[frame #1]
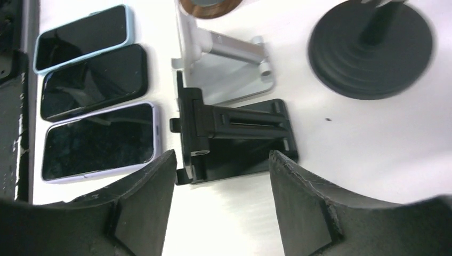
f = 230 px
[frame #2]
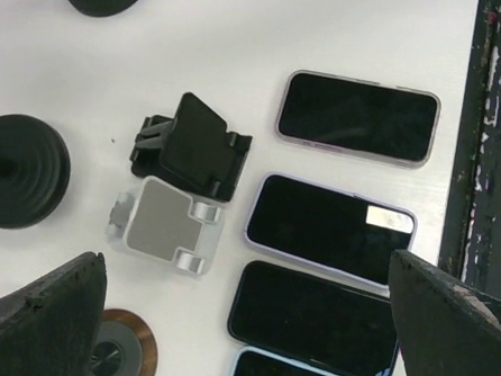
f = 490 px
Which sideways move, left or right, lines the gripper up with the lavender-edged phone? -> right
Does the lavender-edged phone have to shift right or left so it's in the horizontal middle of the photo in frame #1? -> right
